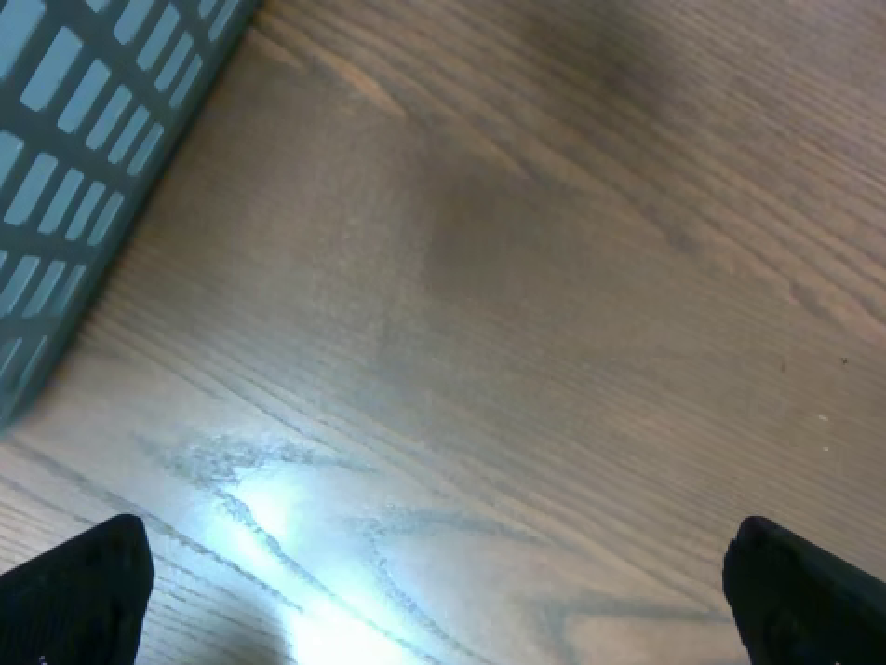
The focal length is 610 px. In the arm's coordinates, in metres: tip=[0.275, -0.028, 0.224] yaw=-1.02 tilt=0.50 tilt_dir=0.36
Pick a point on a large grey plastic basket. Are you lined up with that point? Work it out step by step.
Large grey plastic basket: pixel (15, 103)
Spot straight below the gripper: (389, 412)
Gap right in the image: about -0.116 m
Gap up in the image: about 0.104 m
Image right, in the arm's axes = (cos(yaw), sin(yaw)) = (cos(-1.02), sin(-1.02)) = (0.523, -0.852)
Image up, in the arm's axes = (-sin(yaw), cos(yaw)) = (0.852, 0.523)
Move = gap right * image right + gap up * image up = -0.116 * (0.523, -0.852) + 0.104 * (0.852, 0.523) = (0.028, 0.153) m
New position = tip + move = (0.275, -0.028) + (0.028, 0.153) = (0.303, 0.125) m
Length of the move = sqrt(0.028^2 + 0.153^2) = 0.156 m
Lined up (within 0.02 m)? 0.156 >= 0.02, so no
